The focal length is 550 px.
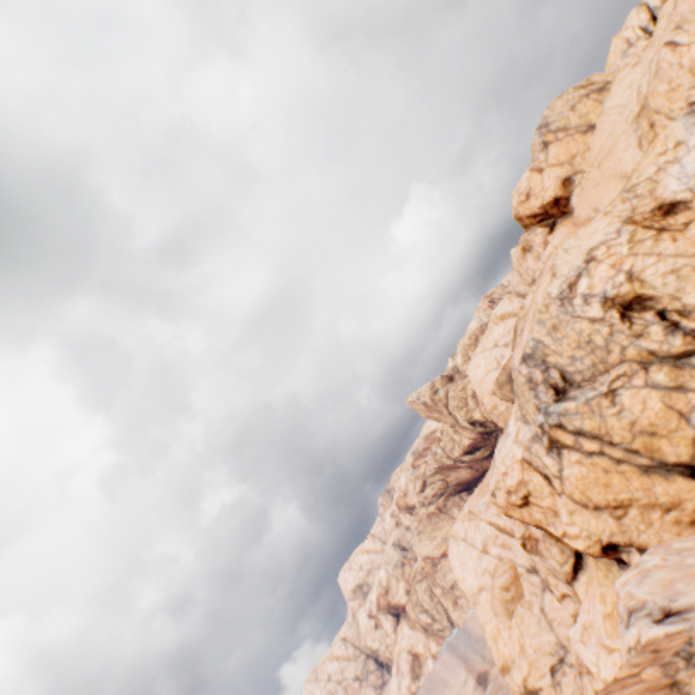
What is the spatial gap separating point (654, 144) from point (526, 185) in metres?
20.5

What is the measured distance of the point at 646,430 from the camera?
30.0 metres

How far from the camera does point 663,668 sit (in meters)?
14.5

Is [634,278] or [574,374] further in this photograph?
[574,374]

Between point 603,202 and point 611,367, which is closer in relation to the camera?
point 611,367

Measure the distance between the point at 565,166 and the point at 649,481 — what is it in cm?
3177

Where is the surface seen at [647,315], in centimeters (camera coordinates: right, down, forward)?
(1625, -172, 3016)

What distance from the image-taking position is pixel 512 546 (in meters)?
54.7

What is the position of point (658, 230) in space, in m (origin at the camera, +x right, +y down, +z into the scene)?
(17.48, -6.59, 31.36)

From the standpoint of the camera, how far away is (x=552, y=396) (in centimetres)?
3384

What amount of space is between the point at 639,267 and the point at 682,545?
15.8 meters

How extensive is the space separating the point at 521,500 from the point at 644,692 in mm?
25354

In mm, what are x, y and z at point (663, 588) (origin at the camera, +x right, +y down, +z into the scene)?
(10400, 7871, 18443)

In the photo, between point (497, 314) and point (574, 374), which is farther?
point (497, 314)

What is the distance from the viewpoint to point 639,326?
98.5ft

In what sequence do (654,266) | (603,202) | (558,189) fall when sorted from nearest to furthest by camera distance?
(654,266) < (603,202) < (558,189)

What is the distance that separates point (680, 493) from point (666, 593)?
14.5m

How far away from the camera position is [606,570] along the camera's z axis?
3734 cm

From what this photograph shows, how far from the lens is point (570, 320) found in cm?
3250

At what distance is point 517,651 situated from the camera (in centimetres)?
5586

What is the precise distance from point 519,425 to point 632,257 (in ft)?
42.4

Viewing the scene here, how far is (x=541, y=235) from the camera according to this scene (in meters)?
53.6

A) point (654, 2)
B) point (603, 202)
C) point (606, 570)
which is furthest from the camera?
point (654, 2)
